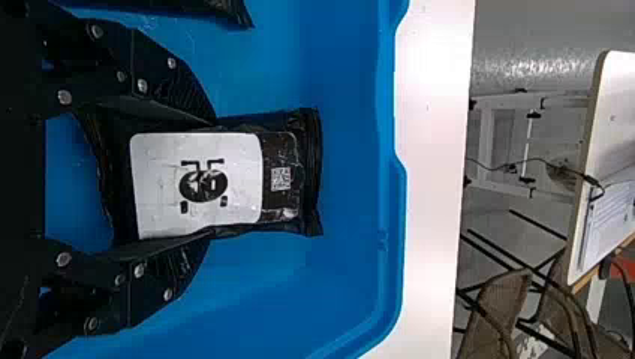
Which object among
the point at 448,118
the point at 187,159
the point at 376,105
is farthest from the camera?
the point at 448,118

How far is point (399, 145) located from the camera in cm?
30.8

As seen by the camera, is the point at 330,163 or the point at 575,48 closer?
the point at 330,163

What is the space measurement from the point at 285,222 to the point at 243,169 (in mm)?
45

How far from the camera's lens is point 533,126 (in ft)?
6.953

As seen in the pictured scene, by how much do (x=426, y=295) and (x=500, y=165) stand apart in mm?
1821

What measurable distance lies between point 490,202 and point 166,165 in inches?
84.60

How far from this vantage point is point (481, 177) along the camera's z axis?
3.708 feet

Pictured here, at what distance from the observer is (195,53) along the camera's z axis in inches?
7.48

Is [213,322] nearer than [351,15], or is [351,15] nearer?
[351,15]

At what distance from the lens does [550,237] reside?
2.650 meters

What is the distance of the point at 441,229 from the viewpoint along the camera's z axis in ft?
1.229

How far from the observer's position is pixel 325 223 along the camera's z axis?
24.3 cm

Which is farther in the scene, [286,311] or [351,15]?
[286,311]

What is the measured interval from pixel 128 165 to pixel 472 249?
2133 millimetres

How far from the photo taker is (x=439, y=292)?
400 millimetres

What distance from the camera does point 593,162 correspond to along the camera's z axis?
78.8cm

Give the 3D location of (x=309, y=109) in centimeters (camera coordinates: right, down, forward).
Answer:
(-0.6, -4.6, 21.6)

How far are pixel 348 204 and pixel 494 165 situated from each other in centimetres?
194.1

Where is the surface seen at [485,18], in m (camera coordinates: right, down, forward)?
(0.849, -0.809, 1.623)

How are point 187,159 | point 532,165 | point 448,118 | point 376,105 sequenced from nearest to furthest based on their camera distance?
point 187,159 < point 376,105 < point 448,118 < point 532,165

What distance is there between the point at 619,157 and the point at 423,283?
89.8cm

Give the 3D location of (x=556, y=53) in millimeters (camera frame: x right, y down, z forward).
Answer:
(1566, -825, 2107)
